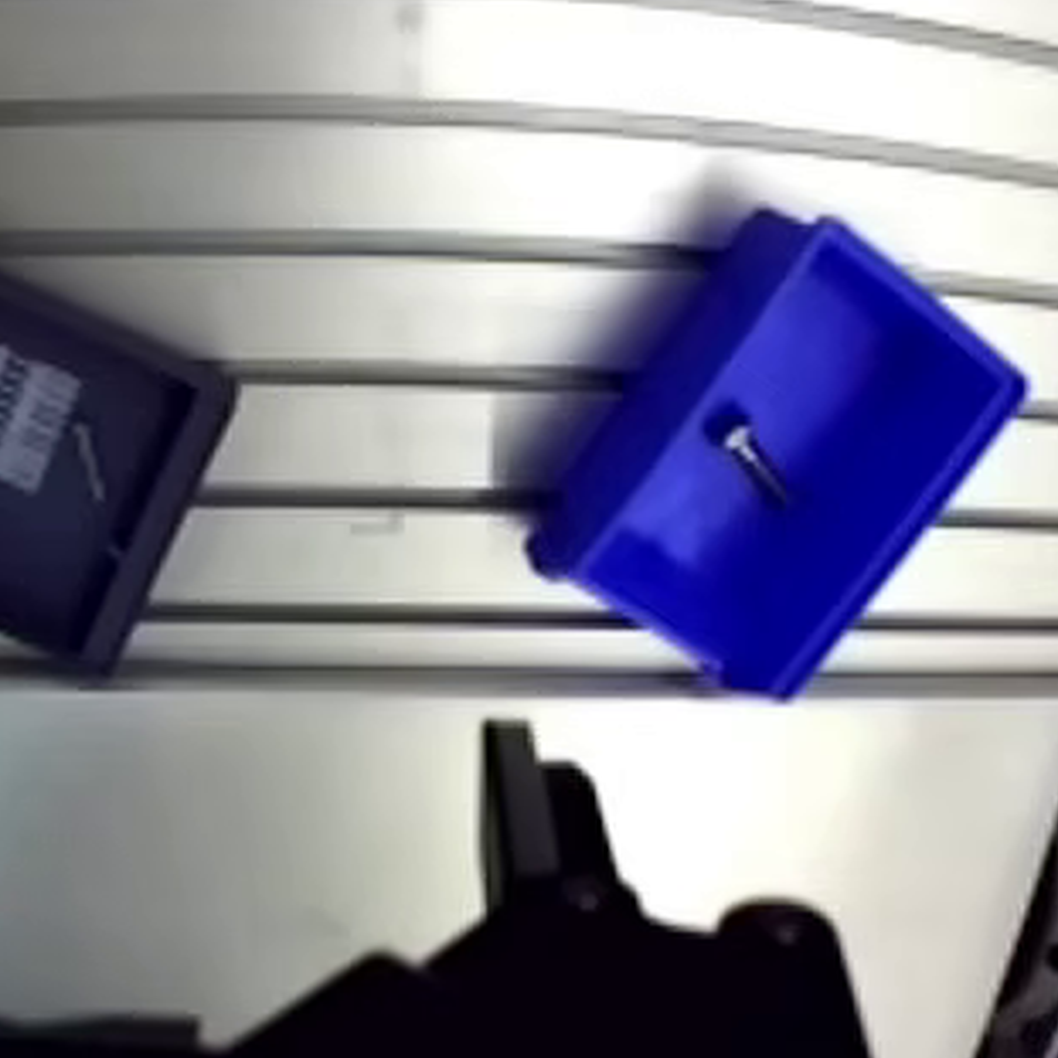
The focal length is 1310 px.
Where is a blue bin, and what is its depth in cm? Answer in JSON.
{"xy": [814, 409], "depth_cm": 49.9}
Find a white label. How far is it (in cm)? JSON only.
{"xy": [28, 392], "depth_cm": 48.2}
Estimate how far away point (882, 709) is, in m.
0.544
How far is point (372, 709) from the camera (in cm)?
53.6
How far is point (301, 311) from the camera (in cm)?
48.0
